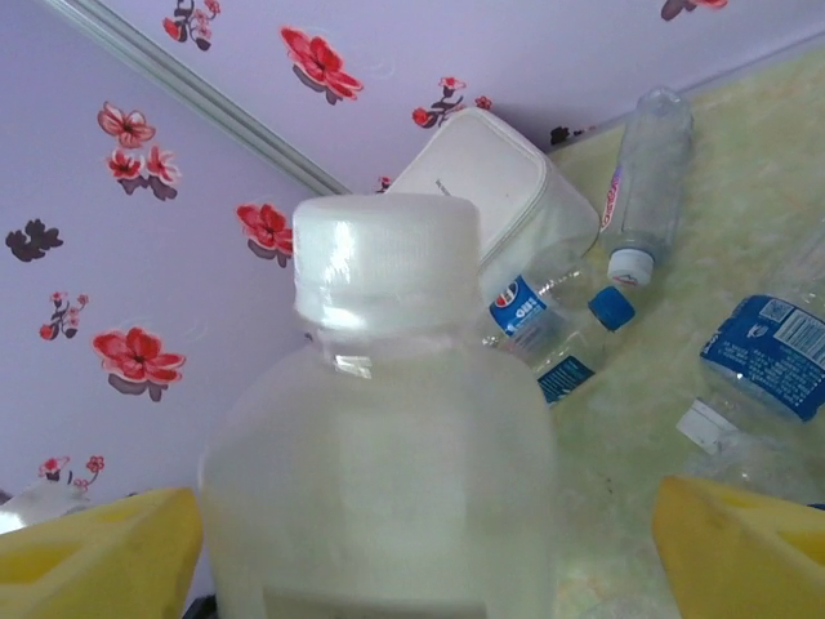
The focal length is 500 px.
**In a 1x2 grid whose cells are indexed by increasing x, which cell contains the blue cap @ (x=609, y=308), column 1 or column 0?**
column 1

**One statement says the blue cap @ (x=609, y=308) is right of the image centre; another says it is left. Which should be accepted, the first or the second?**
the first

